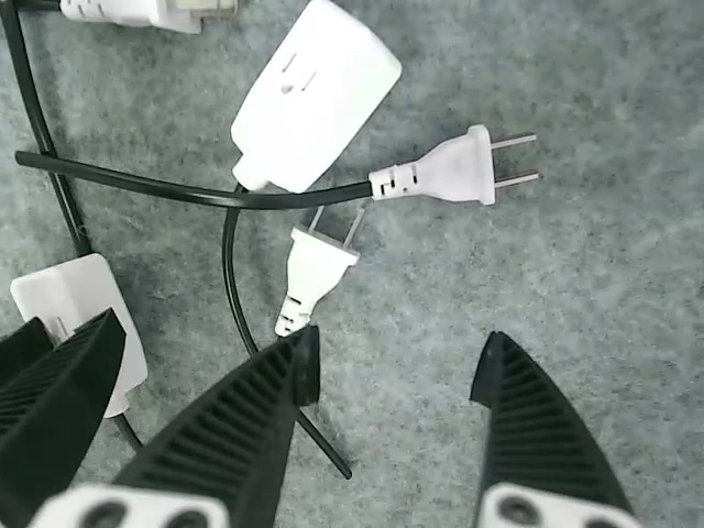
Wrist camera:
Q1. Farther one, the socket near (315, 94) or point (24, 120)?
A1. point (24, 120)

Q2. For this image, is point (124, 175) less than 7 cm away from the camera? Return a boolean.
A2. false

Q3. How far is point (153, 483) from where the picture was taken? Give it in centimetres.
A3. ~7.8 cm

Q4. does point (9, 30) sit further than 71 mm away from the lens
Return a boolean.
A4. true

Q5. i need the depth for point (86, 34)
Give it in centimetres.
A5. ~16.4 cm

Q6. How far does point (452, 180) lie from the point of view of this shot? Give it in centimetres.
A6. ~15.8 cm

